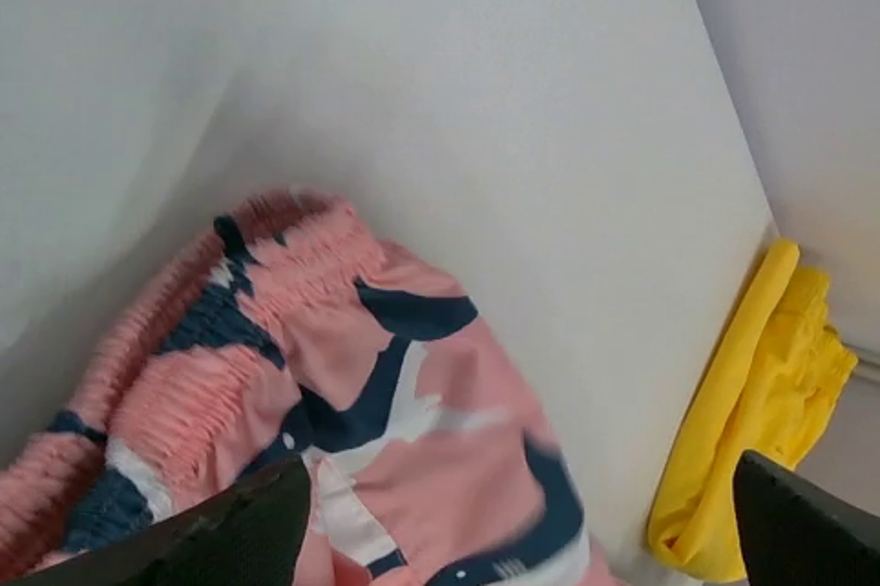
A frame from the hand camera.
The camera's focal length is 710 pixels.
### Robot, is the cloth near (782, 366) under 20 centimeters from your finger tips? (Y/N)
N.

